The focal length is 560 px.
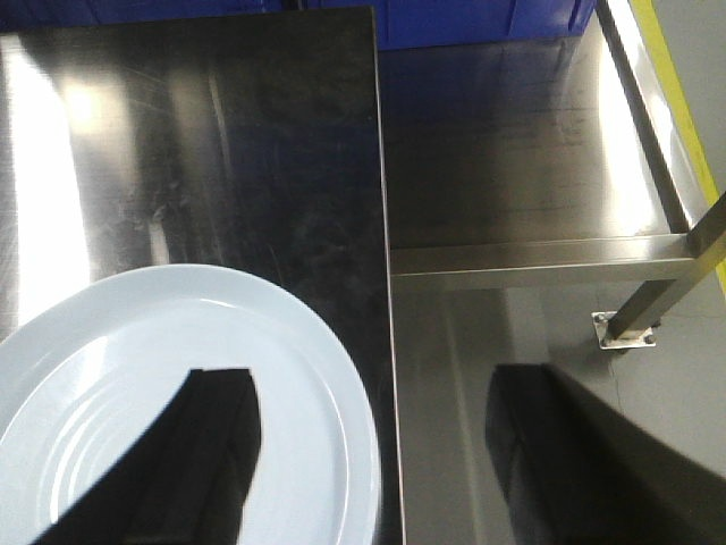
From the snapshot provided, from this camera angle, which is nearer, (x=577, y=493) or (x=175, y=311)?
(x=577, y=493)

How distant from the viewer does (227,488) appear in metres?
0.091

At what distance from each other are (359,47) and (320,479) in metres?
0.263

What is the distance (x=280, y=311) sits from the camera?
10.24 inches

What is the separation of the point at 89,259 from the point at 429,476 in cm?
86.7

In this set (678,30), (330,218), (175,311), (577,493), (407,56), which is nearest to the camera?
(577,493)

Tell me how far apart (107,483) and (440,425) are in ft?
3.428

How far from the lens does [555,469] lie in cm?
8.6

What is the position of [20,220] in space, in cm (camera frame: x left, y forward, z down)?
(19.1, 31.7, -1.9)

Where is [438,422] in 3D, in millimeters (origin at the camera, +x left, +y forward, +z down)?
(-139, 1073, 317)

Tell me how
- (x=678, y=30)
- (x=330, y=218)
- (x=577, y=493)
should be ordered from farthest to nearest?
(x=678, y=30), (x=330, y=218), (x=577, y=493)

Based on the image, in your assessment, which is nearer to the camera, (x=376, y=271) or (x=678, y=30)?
(x=376, y=271)

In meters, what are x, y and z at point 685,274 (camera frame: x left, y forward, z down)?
(-0.421, 0.751, 0.025)

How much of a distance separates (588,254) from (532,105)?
0.942ft

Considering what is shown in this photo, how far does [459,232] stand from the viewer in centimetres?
78.1

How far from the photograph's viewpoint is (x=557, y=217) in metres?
0.784

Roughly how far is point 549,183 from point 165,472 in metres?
0.800

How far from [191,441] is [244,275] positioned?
0.174 metres

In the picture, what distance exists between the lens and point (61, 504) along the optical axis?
0.775 feet

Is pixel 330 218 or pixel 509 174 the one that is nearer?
pixel 330 218

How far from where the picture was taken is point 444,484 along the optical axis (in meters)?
1.017

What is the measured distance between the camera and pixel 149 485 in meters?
0.082

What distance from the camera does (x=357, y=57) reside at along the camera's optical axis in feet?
1.189
